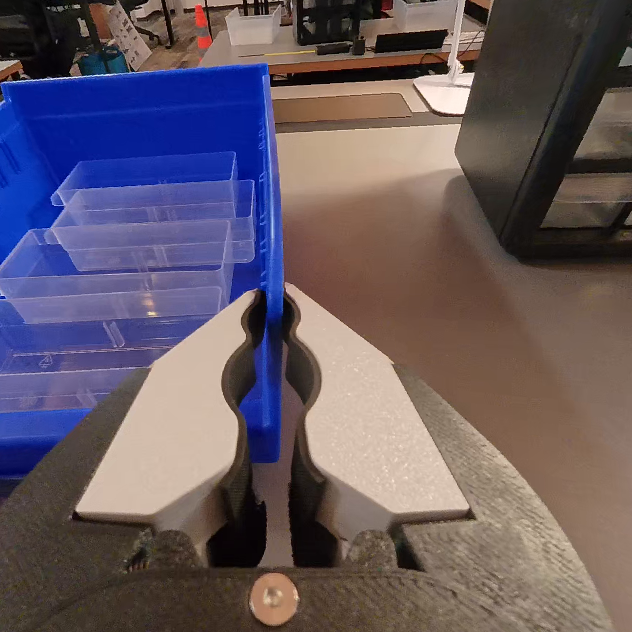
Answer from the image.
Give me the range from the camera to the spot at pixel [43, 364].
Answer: 21.5 cm
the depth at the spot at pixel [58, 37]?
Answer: 319.1 cm
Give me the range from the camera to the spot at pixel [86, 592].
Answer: 4.7 cm
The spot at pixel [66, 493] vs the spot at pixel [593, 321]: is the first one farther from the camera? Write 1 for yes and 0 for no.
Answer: 0
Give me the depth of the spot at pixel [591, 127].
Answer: 24.9 cm
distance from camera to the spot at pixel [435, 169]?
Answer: 41.0 cm
